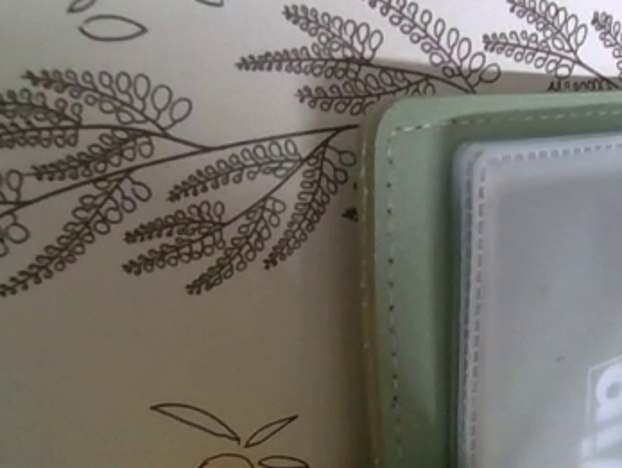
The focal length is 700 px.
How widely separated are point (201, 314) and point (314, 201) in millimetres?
19

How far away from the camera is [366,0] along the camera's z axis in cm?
8.5

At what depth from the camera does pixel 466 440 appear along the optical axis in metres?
0.090

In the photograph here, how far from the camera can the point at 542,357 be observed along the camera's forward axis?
0.093 metres

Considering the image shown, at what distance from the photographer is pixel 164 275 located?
81 millimetres

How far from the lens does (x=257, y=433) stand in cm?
8.9

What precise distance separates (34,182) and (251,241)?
24 mm

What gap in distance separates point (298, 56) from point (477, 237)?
0.031 m

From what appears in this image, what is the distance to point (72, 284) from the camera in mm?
77

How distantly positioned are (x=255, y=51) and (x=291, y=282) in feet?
0.090

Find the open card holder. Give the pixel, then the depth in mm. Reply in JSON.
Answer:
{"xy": [409, 271], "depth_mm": 88}

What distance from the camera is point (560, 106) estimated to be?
0.316ft

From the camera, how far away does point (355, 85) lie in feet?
0.283

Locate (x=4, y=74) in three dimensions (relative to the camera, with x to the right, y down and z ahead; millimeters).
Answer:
(-29, -15, 72)

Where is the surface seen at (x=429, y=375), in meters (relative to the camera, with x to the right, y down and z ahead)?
(0.016, 0.019, 0.090)
